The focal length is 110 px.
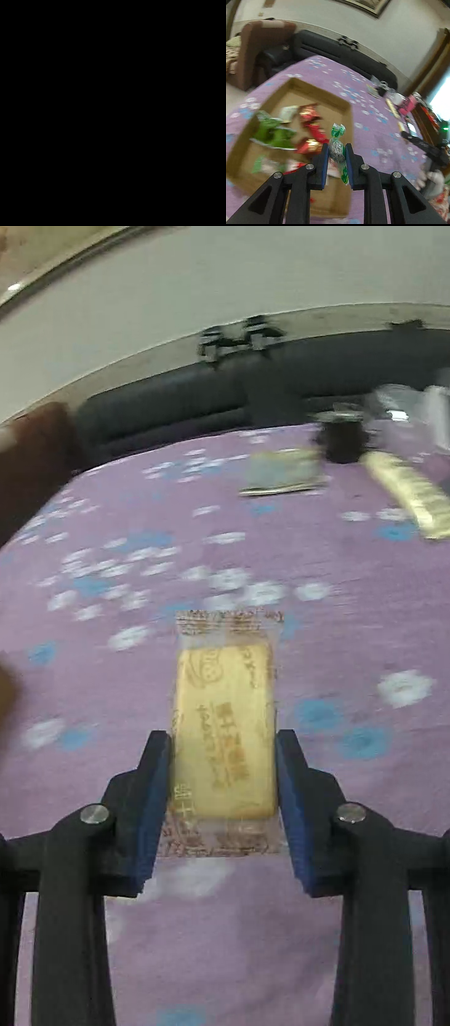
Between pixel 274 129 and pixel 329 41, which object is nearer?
pixel 274 129

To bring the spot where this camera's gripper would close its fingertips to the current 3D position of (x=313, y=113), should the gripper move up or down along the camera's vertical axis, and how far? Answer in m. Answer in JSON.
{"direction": "up", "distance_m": 0.040}

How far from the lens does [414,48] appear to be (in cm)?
123.9

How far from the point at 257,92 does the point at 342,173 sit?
0.281 m

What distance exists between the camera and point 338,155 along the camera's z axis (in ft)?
0.327

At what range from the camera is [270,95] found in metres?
0.199

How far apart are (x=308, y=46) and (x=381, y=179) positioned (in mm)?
1617

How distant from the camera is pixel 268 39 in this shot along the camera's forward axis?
841 millimetres

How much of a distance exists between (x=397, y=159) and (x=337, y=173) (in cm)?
25.0

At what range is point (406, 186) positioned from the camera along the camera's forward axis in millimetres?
47

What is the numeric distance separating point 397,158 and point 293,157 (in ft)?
1.096

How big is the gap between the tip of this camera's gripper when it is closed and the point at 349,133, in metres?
0.123

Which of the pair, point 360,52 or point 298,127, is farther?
point 360,52

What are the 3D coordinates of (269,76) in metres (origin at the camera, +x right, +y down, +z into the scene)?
(-0.790, -0.437, 1.002)

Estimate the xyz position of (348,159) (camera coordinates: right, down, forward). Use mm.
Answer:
(10, 42, 87)

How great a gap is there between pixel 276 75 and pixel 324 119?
0.236m

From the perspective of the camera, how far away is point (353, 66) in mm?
1417

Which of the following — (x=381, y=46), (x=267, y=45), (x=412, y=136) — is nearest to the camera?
(x=412, y=136)

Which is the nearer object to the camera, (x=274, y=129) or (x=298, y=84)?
(x=274, y=129)

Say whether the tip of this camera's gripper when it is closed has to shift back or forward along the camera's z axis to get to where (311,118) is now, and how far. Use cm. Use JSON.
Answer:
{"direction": "forward", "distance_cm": 9.9}

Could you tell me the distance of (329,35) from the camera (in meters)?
1.365

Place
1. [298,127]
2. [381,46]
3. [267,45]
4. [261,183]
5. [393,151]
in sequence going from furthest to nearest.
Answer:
[381,46]
[267,45]
[393,151]
[298,127]
[261,183]

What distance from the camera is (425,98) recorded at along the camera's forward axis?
124.4 centimetres

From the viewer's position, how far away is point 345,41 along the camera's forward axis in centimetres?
132.3

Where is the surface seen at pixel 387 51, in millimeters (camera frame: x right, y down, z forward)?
(822, -1019, 1412)

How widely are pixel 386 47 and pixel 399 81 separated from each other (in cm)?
68.8

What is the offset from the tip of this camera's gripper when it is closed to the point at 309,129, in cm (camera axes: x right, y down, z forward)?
(-6.1, -0.4, 9.9)
